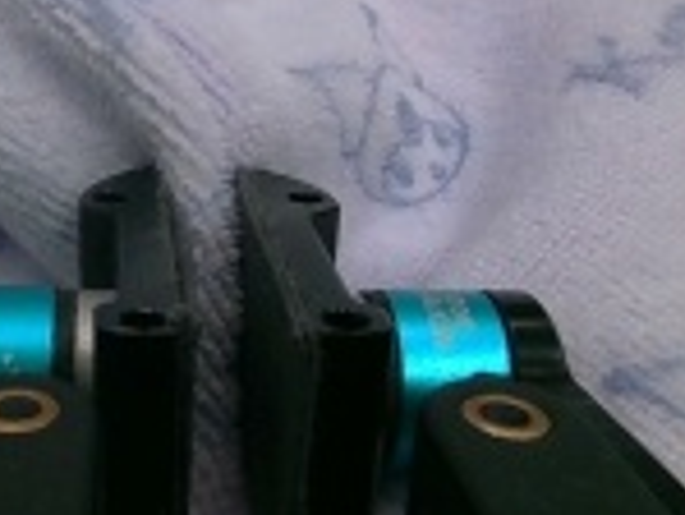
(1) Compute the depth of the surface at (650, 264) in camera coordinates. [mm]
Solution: Seen from the camera, the surface at (650, 264) lies at a depth of 106 millimeters.
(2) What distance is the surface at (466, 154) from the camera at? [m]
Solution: Along the camera's viewing axis, the surface at (466, 154) is 0.12 meters out.
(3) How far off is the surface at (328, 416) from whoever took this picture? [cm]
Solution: In this image, the depth of the surface at (328, 416) is roughly 8 centimeters.
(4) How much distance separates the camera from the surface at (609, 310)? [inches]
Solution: Relative to the camera, the surface at (609, 310) sits at a depth of 4 inches.
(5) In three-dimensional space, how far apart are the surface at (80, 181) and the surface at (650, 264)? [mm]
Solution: A string stretched from the surface at (80, 181) to the surface at (650, 264) would measure 56 millimeters.
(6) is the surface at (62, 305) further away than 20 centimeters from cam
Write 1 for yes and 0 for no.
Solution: 0
